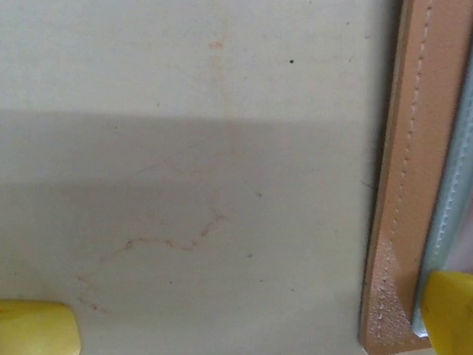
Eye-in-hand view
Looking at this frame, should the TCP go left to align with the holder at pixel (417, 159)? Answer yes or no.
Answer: No.
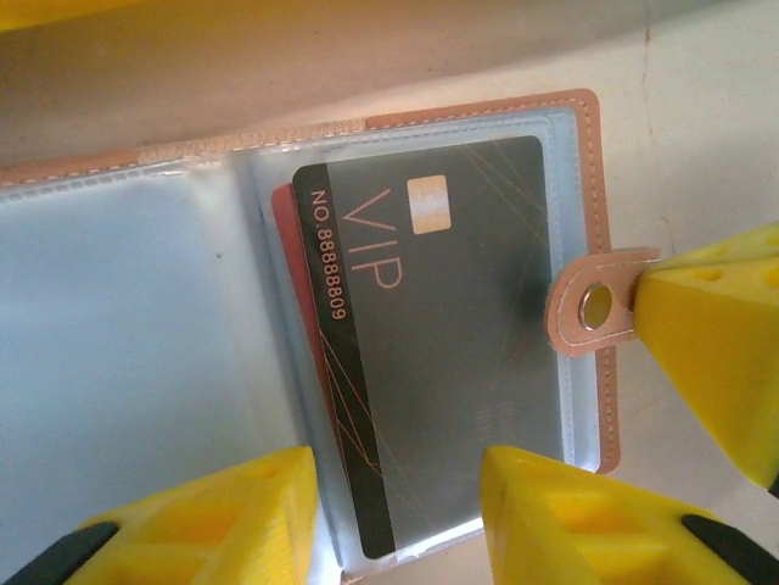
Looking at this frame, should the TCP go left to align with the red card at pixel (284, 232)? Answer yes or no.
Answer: Yes.
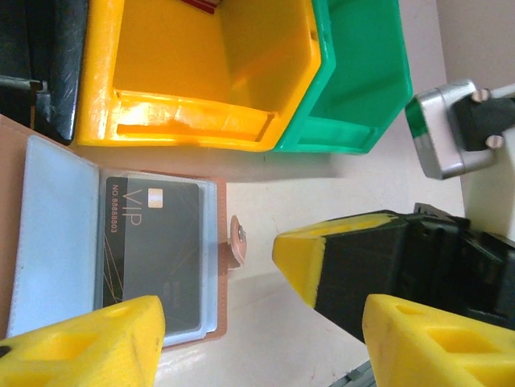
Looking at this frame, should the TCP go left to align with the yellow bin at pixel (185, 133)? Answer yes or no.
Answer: Yes.
